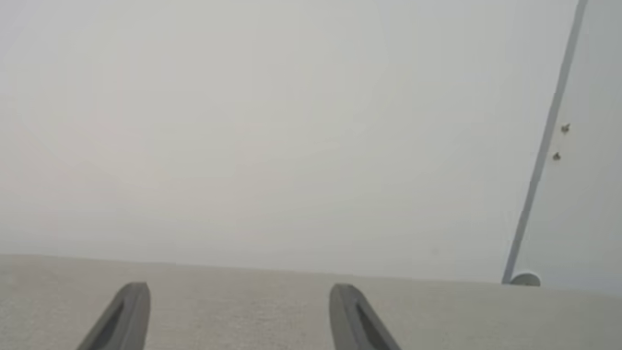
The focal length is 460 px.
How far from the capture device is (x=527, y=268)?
0.70 meters

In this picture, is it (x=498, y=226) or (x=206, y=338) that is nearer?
(x=206, y=338)

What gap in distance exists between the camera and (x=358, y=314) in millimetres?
99

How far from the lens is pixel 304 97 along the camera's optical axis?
0.58 meters

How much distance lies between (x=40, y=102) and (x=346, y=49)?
0.41 m

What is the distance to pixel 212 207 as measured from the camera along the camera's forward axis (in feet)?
2.07

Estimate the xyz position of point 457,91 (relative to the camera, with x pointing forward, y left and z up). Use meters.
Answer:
(0.586, -0.169, 0.096)

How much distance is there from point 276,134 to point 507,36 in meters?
0.28

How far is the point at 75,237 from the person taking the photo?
0.65 meters

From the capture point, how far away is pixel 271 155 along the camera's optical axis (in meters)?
0.61

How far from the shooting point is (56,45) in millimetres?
558

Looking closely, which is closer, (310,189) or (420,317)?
(420,317)

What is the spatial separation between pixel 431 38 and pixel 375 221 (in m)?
0.23

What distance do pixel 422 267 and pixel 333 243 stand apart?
0.13 meters

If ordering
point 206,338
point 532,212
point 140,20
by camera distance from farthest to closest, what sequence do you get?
point 532,212
point 140,20
point 206,338

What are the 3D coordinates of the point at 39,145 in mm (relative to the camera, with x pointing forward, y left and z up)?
(600, 381, 43)

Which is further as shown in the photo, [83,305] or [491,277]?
[491,277]

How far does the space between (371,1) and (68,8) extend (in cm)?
36.5

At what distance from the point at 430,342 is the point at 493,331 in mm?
61

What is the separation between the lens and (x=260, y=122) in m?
0.59

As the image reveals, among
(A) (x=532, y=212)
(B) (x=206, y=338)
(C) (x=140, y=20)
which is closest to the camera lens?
(B) (x=206, y=338)

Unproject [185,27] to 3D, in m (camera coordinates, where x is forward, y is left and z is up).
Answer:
(0.556, 0.152, 0.179)

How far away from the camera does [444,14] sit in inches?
22.03
